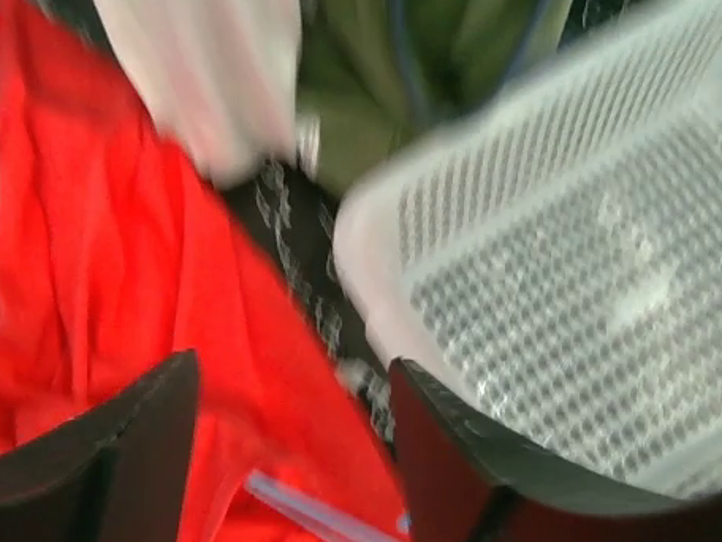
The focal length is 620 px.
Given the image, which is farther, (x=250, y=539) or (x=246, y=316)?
(x=246, y=316)

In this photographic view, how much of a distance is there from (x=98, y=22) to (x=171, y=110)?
156 millimetres

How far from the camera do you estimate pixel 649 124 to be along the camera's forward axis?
0.454 metres

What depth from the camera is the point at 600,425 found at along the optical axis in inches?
15.59

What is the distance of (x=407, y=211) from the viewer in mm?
356

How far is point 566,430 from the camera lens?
394mm

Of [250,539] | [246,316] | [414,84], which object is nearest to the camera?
[414,84]

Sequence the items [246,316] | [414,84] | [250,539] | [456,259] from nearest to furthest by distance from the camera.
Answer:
[414,84]
[250,539]
[246,316]
[456,259]

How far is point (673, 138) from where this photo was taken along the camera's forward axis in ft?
1.485

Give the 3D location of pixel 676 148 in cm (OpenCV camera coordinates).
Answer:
(21.9, -8.5, 45.1)

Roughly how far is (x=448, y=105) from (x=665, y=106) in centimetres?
21.7

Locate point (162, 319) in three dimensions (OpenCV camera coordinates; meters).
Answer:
(-0.124, 0.030, 0.375)

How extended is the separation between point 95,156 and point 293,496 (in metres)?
0.238

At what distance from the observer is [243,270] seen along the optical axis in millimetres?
391

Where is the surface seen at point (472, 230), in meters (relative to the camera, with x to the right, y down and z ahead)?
(0.074, -0.027, 0.426)

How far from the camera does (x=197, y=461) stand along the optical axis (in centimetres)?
32.4

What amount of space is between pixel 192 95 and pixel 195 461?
0.204 m

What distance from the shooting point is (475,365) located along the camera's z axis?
0.402 meters

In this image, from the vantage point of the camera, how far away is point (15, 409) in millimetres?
354

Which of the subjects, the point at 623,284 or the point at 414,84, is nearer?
the point at 414,84

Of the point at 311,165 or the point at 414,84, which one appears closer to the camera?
the point at 414,84

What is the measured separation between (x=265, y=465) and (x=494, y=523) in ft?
0.883

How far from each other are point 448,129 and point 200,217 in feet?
0.522
